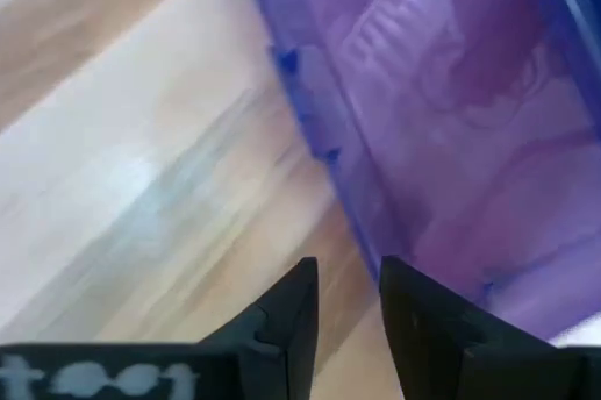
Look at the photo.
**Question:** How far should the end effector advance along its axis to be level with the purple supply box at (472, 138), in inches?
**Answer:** 2.5

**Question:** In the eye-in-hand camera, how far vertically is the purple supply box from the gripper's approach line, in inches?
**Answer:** 1.1 up

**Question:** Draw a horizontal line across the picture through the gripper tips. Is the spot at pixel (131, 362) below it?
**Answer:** yes

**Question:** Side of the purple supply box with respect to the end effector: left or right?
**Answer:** right

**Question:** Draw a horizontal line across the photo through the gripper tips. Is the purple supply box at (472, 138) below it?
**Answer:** no

